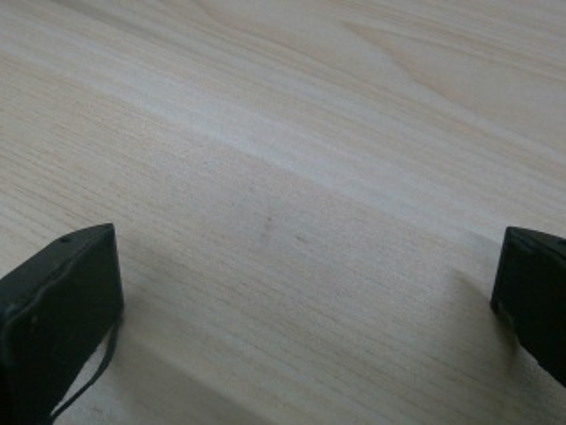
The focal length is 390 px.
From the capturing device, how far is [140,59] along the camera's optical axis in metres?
0.138

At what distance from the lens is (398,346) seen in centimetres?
9.6

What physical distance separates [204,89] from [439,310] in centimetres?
10.1

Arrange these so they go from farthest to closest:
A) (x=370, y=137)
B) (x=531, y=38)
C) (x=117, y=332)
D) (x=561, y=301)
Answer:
(x=531, y=38), (x=370, y=137), (x=117, y=332), (x=561, y=301)

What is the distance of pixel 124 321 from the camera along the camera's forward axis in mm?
97

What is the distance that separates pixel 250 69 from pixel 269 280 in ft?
0.253

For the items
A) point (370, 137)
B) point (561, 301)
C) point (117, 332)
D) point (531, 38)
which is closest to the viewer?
point (561, 301)

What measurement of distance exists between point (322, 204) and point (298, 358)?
0.043m

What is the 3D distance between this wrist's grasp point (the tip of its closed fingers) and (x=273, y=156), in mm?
26

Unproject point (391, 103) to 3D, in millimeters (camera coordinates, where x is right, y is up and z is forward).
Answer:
(37, 37, 131)

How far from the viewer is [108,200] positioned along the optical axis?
0.112m

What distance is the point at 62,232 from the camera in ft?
0.352

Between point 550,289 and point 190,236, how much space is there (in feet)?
0.274

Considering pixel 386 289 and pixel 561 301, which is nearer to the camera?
pixel 561 301

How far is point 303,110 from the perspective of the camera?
0.422 feet

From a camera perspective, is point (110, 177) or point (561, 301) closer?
point (561, 301)

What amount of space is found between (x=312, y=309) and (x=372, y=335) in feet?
0.053

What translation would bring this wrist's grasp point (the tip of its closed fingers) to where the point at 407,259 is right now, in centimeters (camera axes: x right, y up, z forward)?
(2.8, -0.6, -0.7)

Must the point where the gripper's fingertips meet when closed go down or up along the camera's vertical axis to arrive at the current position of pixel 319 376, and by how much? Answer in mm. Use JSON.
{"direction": "down", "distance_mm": 33}

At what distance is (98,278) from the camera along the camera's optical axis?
7.2 cm

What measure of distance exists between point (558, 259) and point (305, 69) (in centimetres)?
9.9

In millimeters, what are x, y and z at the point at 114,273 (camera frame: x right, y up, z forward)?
(-35, -13, 79)

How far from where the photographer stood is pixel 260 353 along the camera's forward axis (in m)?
0.094

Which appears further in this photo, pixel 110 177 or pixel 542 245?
pixel 110 177

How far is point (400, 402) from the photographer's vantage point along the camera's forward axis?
90 mm

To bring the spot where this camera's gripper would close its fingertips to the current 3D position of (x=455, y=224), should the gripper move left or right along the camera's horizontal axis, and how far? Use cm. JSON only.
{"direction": "right", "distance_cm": 4.4}

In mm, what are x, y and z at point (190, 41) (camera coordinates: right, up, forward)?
(-35, 64, 143)
